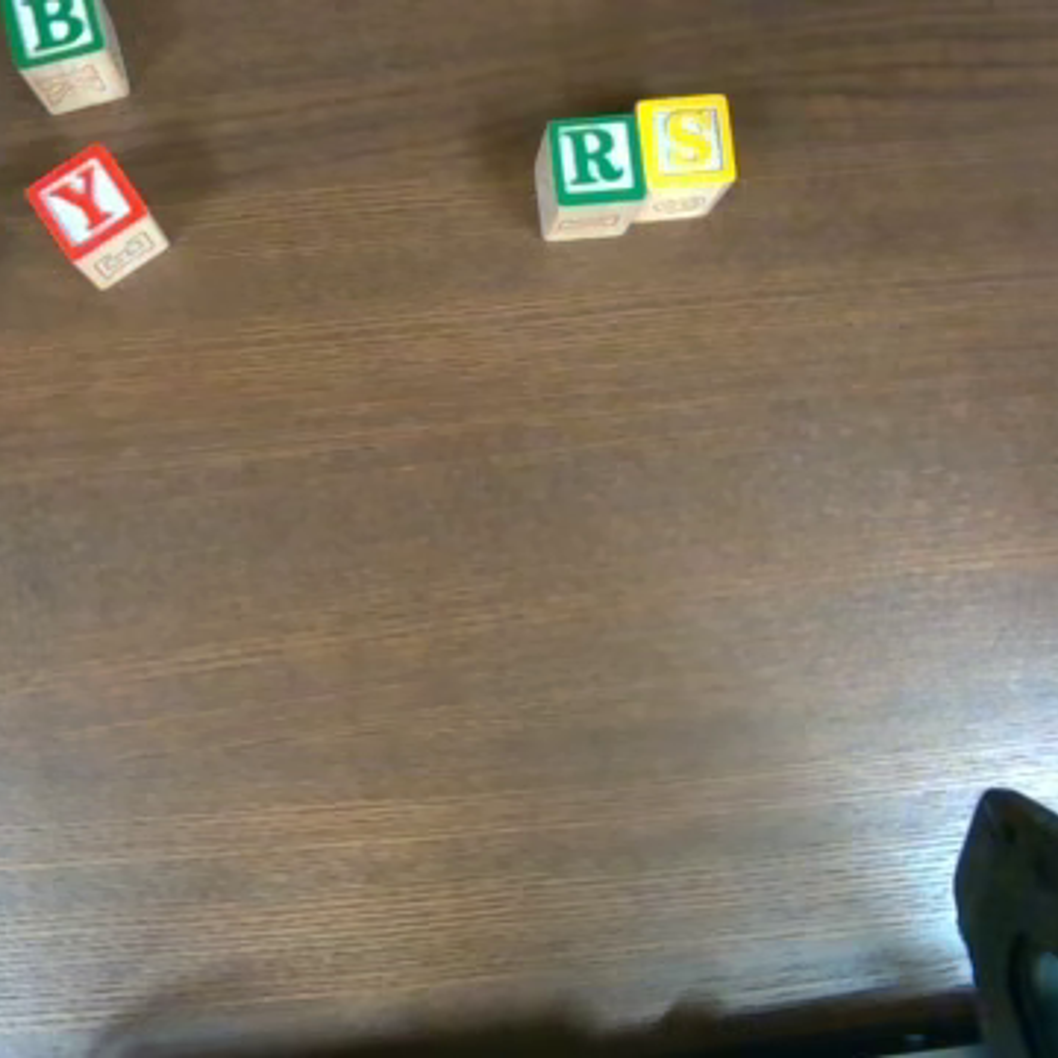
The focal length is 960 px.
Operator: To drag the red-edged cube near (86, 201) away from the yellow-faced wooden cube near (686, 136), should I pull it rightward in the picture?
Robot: no
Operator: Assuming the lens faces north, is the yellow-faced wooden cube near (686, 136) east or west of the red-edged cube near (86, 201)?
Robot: east
